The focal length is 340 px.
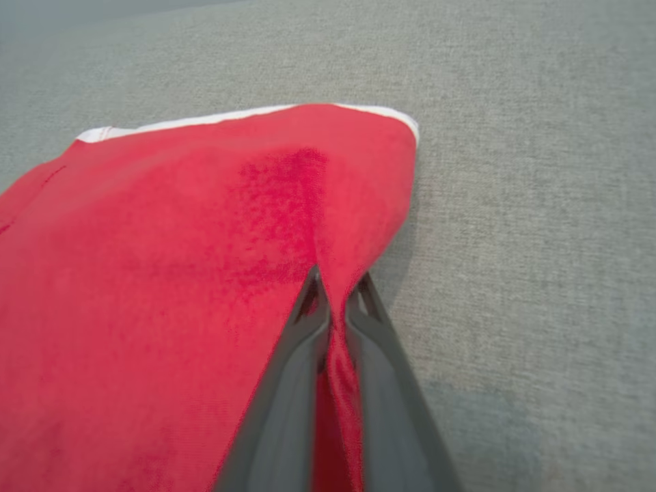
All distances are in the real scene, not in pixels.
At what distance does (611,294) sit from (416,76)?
0.128 metres

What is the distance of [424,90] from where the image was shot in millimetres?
165

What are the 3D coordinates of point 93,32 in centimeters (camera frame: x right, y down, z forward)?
(-21.2, -19.4, 29.1)

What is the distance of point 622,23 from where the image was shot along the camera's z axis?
0.166m

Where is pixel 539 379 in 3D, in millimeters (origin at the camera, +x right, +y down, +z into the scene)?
(67, 42, 105)

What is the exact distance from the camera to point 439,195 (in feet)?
0.451

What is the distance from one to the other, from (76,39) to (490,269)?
1.260 feet

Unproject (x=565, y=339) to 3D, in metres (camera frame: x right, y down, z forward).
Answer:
(0.077, 0.030, 0.108)

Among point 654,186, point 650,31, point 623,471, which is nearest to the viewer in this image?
point 623,471

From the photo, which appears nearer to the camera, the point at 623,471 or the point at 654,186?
the point at 623,471

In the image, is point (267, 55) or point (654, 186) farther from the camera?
point (267, 55)

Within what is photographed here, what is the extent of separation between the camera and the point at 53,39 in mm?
303

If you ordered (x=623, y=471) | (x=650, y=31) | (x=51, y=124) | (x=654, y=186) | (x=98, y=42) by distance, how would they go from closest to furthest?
(x=623, y=471) < (x=654, y=186) < (x=650, y=31) < (x=51, y=124) < (x=98, y=42)

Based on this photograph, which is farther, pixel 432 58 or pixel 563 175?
pixel 432 58

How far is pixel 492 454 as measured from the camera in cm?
10.0

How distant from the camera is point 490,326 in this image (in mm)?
114

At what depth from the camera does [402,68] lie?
17.6cm

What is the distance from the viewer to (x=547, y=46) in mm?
166

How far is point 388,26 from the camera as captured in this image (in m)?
0.199

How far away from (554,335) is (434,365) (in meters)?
0.040

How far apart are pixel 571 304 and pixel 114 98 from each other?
0.906 feet

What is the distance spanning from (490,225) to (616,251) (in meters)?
0.042
